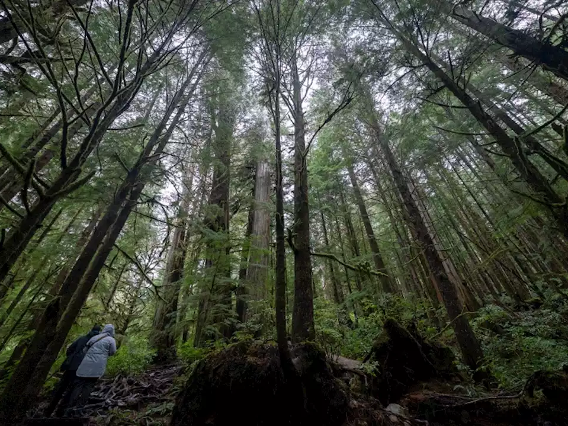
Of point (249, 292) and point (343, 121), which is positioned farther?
point (343, 121)

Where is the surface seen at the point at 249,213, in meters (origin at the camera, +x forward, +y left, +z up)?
(11.38, 1.43, 0.00)

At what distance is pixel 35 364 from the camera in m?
3.90

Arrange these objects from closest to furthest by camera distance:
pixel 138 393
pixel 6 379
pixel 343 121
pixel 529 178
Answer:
pixel 529 178
pixel 138 393
pixel 6 379
pixel 343 121

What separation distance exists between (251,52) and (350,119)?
5496mm

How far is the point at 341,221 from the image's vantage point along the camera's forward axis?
15738mm

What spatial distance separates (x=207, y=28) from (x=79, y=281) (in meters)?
6.52

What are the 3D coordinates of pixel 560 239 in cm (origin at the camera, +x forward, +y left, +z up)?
(1151, -1301, -125)

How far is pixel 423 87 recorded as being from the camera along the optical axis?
23.1 ft

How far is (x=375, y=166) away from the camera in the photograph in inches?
434

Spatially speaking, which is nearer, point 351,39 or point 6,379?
point 6,379

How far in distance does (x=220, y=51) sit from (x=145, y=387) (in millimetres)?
8286

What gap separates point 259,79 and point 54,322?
5.53 meters

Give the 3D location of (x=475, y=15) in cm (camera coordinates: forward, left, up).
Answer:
(411, -315, 323)

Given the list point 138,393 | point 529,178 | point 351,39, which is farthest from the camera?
point 351,39

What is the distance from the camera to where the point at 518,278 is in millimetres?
12985

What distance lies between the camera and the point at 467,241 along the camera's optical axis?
48.5 ft

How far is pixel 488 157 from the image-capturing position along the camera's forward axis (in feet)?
38.6

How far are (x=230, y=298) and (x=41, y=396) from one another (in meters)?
4.28

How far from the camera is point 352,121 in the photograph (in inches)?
386

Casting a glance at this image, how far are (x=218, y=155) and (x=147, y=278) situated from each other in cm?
563

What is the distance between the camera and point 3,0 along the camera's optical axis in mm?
1699

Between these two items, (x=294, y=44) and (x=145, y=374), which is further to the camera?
(x=145, y=374)
